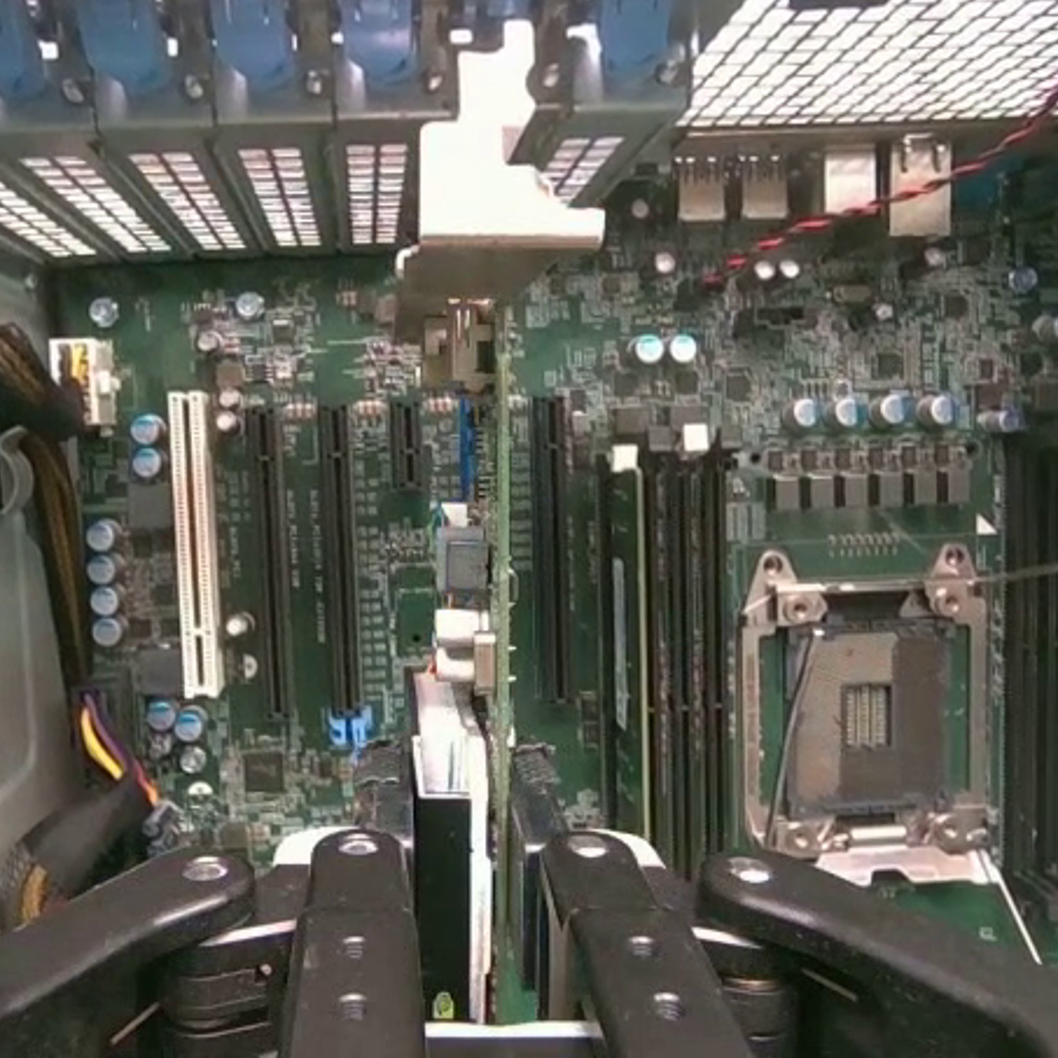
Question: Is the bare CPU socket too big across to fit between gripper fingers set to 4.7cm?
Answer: yep

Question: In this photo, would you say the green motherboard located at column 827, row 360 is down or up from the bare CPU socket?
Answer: up

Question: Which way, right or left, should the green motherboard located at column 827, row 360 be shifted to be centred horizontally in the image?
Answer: left

